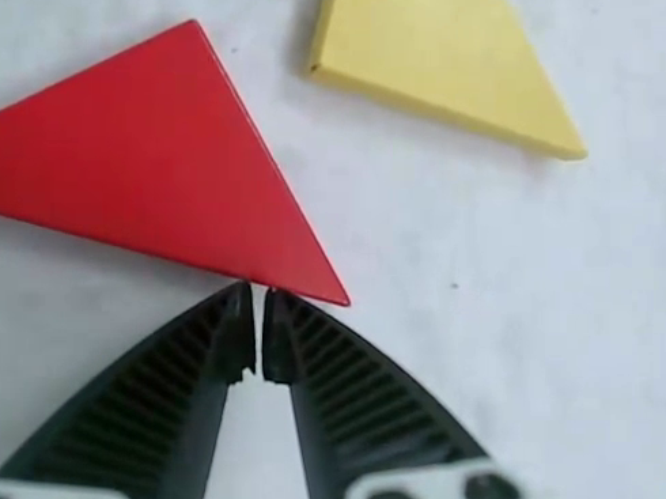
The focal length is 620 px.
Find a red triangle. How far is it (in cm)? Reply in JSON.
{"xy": [128, 177], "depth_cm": 12.4}
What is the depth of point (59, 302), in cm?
13.0
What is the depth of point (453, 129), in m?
0.150
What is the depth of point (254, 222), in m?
0.130
